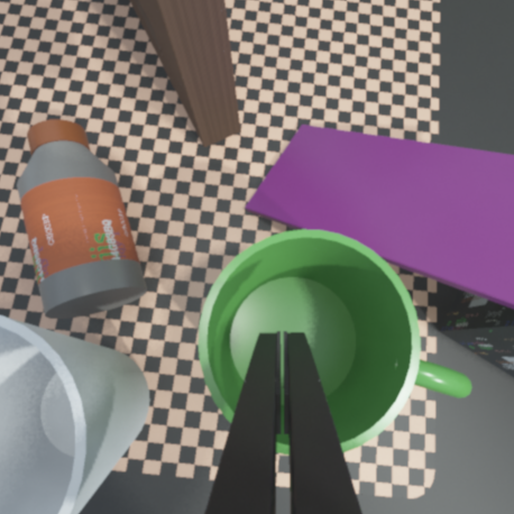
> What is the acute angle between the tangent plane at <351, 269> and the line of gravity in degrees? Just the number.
0
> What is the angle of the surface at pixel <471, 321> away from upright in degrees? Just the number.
0
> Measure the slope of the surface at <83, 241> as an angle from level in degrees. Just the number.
20
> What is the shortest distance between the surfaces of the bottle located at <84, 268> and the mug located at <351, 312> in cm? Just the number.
4.5
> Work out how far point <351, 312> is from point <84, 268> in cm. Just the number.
14.2
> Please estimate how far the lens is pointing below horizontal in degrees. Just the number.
77
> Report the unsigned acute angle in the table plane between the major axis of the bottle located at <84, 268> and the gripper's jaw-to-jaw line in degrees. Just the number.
71
